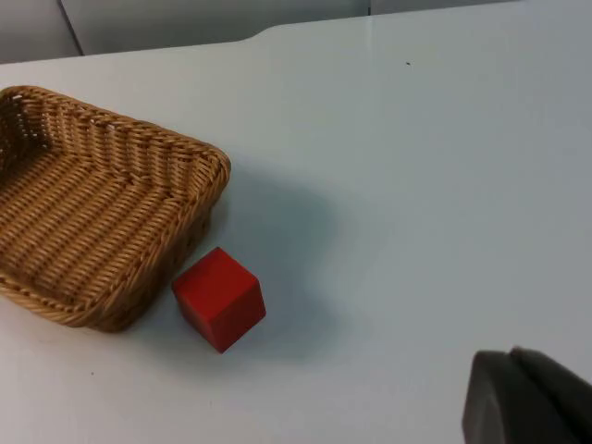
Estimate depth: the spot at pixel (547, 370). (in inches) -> 4.2
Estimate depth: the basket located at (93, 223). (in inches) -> 21.1
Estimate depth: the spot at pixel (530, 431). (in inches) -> 3.4
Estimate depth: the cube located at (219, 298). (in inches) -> 16.2
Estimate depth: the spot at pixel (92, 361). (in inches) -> 17.5
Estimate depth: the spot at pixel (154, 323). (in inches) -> 18.2
